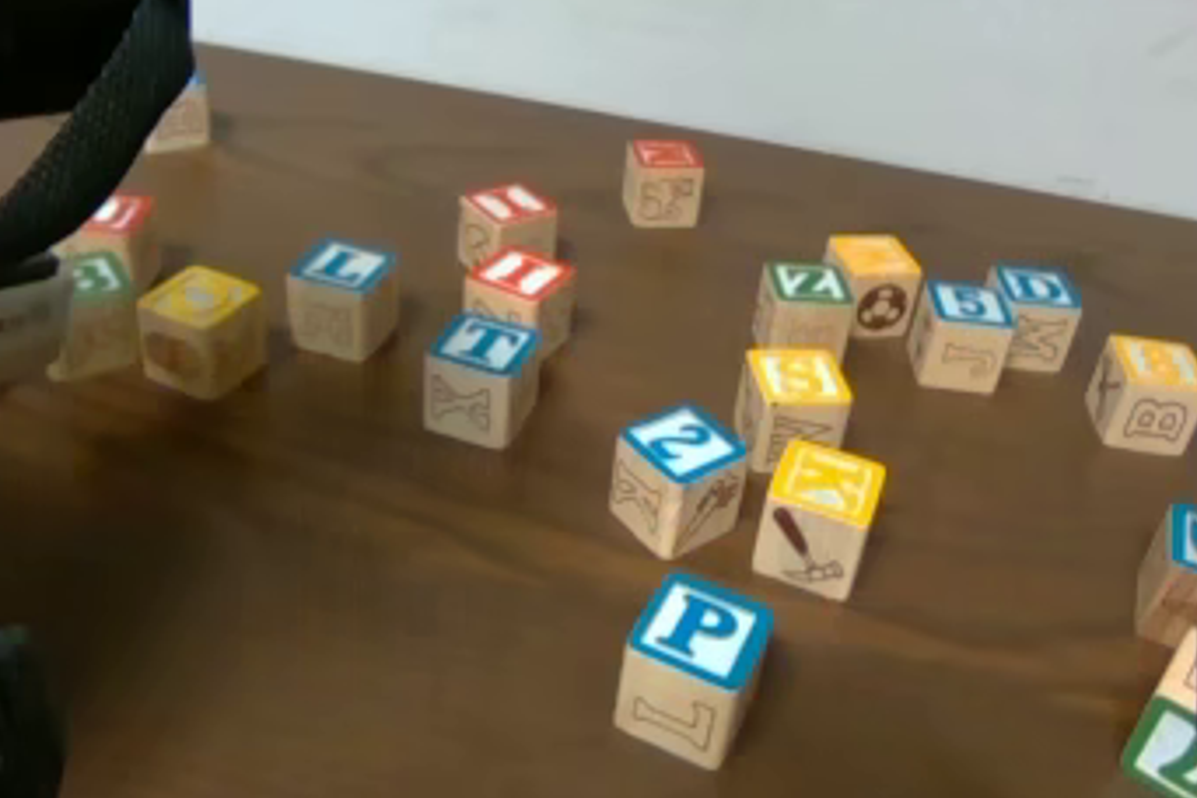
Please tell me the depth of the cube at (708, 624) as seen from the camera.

The camera is 0.278 meters from the cube at (708, 624).

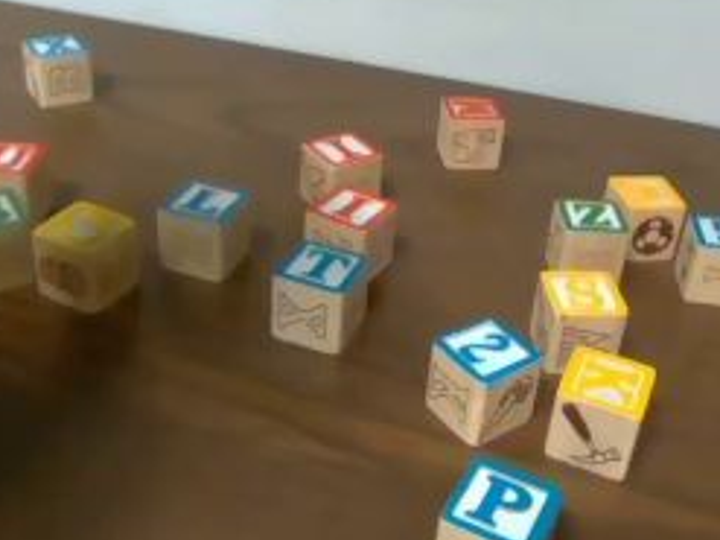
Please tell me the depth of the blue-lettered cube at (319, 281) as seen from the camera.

The camera is 0.363 meters from the blue-lettered cube at (319, 281).

